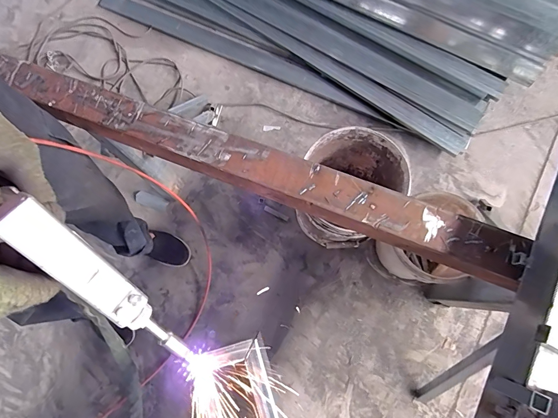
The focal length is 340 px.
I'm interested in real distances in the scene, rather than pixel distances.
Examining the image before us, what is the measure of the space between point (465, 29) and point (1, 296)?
1.556 meters

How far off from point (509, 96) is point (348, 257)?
2.903ft

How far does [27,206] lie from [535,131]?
1.629 m

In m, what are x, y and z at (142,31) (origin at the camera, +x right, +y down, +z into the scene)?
(-0.611, -0.792, 1.456)

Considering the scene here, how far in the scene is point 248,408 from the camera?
14.17 inches

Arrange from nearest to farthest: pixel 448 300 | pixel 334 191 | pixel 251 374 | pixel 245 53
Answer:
pixel 251 374
pixel 334 191
pixel 448 300
pixel 245 53

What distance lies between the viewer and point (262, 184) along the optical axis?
63.9 cm

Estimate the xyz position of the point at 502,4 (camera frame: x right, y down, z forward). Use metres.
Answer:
(0.788, -0.726, 1.267)

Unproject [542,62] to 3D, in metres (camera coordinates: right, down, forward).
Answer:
(0.925, -0.519, 1.273)

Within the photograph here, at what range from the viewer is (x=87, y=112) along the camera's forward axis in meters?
0.664

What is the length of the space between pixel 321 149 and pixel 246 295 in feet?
1.902

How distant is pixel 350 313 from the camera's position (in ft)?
3.881

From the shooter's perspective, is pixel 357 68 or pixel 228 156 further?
pixel 357 68

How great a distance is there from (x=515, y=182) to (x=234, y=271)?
106.9cm

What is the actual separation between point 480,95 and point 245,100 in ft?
2.913

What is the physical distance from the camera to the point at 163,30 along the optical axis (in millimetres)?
1472

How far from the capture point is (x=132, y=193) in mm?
1282

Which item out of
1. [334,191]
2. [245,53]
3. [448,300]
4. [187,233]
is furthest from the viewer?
[245,53]

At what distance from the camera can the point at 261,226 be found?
125.5 centimetres

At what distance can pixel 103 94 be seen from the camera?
0.669 meters

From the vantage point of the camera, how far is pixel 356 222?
2.074ft

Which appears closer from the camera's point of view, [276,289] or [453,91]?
[276,289]

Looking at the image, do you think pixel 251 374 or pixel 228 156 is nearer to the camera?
pixel 251 374
